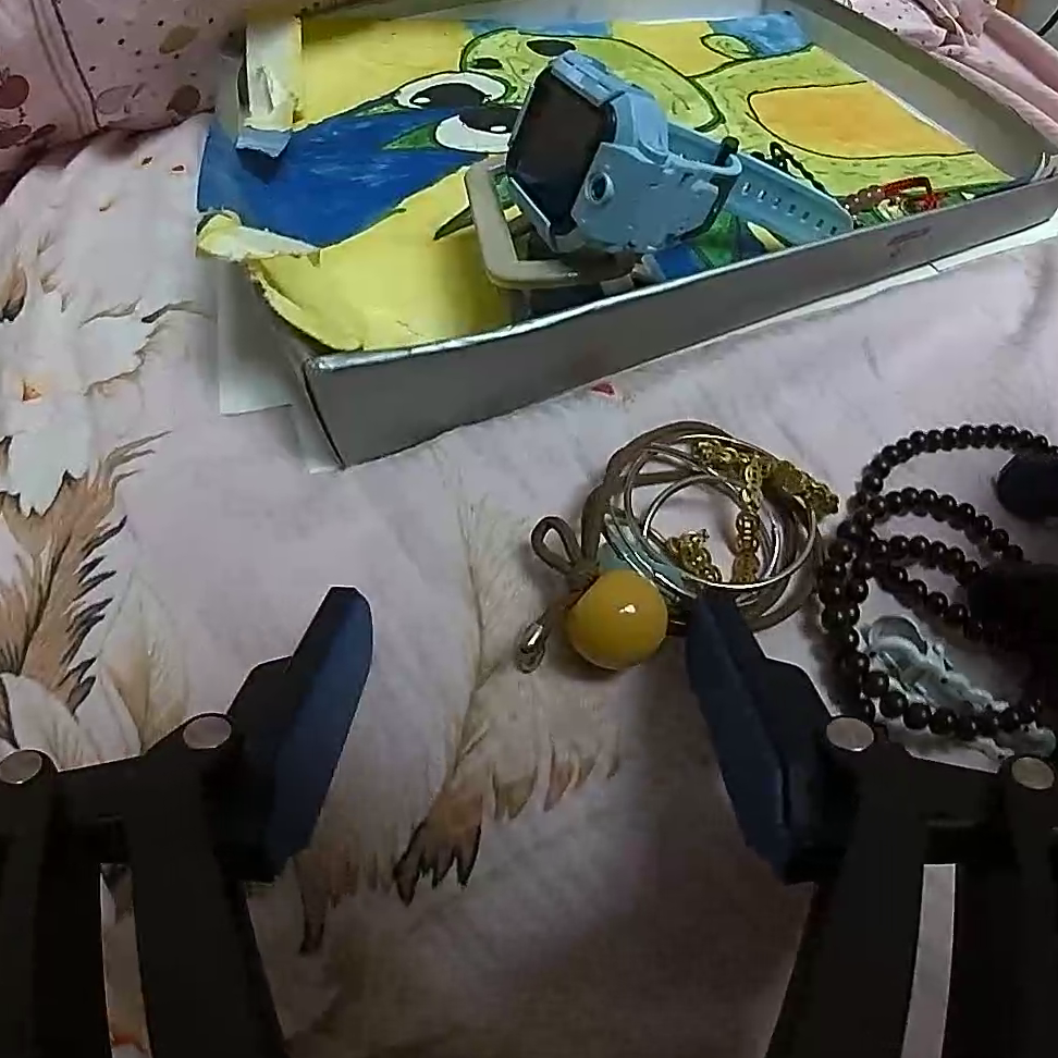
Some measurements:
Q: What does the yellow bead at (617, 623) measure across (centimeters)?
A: Close to 1.8 centimeters.
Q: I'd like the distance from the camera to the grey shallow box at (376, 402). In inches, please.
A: About 5.6 inches.
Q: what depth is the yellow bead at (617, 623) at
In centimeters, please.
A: About 11.3 centimeters from the camera.
